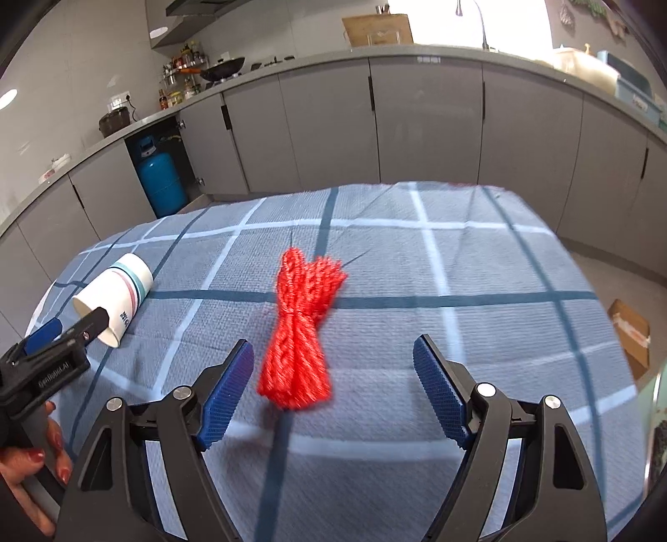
the cup at pixel (117, 296) distance from viewpoint: 18 cm
range to point (439, 268): 20 cm
range to point (131, 336): 19 cm
closer one (point (463, 101), point (155, 224)): point (155, 224)
camera-to-point (494, 400) distance: 6 cm
est. distance point (250, 452) to the cup at pixel (117, 296): 19 cm
